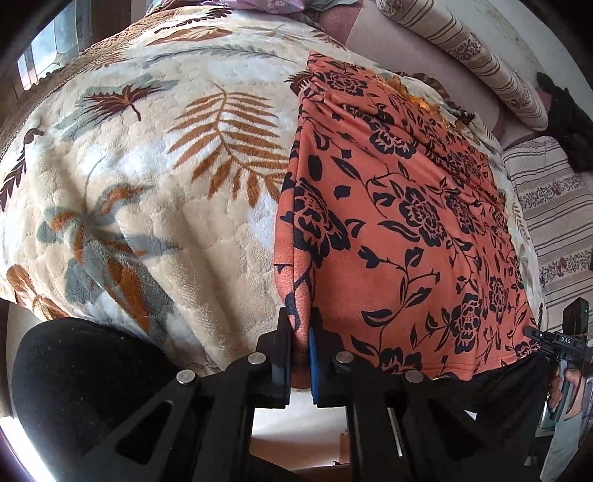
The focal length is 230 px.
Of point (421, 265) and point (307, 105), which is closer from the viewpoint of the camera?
point (421, 265)

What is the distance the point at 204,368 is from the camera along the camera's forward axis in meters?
0.13

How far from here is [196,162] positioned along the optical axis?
0.479ft

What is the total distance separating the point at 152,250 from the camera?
11.3 cm

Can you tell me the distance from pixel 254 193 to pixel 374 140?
16.7cm

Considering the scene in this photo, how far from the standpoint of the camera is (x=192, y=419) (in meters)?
0.05

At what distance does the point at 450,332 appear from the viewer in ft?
0.58

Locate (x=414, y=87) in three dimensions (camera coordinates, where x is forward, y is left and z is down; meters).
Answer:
(0.427, -0.321, -0.451)

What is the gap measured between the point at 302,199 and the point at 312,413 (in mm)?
515

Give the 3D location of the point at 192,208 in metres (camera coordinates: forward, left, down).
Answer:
(0.136, 0.068, -0.031)

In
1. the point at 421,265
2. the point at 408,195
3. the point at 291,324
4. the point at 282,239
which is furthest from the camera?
the point at 408,195

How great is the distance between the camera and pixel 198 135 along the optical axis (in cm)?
15.5

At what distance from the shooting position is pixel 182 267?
0.12 meters

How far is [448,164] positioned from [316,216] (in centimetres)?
29.1

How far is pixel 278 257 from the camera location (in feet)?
0.40

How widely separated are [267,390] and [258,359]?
12 mm

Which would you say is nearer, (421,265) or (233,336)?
(233,336)
